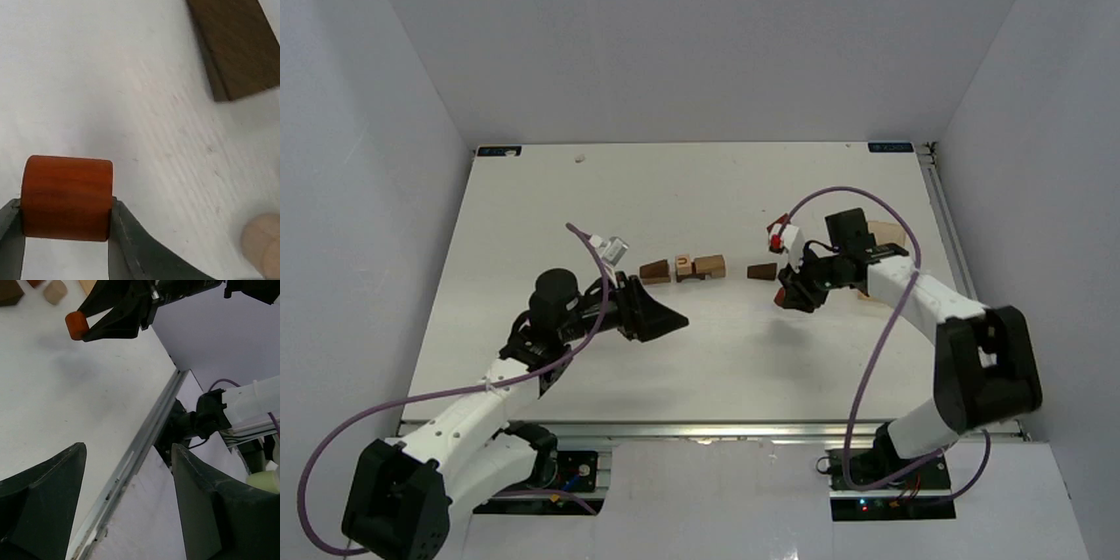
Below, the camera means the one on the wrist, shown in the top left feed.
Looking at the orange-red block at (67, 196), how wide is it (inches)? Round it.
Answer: about 1 inch
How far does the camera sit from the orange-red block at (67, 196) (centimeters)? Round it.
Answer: about 13 centimeters
